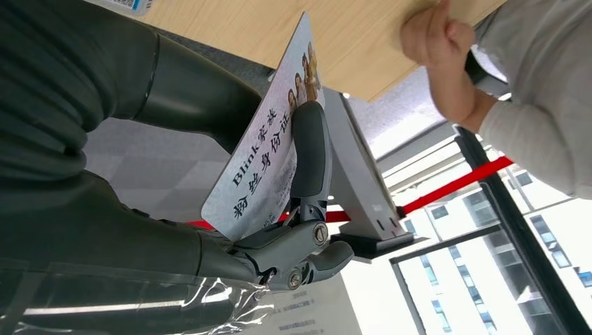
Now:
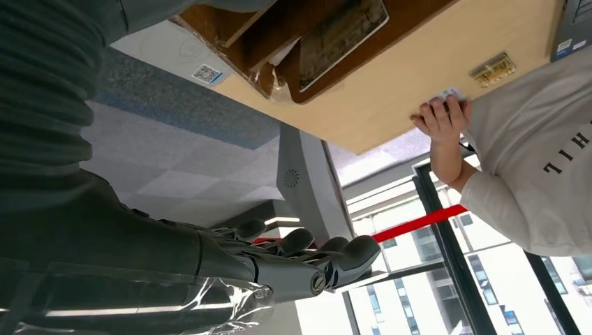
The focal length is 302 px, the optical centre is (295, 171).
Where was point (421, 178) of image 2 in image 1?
[464, 137]
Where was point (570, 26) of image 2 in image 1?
out of view
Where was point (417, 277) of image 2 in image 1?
[473, 244]
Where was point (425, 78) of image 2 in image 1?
out of view
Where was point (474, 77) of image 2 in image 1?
out of view
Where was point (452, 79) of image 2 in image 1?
out of view
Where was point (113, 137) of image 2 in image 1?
[140, 136]
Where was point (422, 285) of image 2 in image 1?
[482, 253]
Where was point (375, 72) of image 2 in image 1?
out of view
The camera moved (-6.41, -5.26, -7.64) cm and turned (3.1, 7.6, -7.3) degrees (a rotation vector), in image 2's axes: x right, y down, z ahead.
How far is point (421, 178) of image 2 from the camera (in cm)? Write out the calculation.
Same point in image 1: (464, 137)
Lens distortion: small
Corrected for the turn = (464, 137) rotated by (-3.1, -7.6, 7.3) degrees = (416, 173)
Shift in x = 416 - 421 = -5 px, too small to triangulate
Depth by eye ≈ 360.9 cm
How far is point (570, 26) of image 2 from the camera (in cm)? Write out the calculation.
Same point in image 1: out of view, so can't triangulate
Depth by eye ≈ 43.1 cm
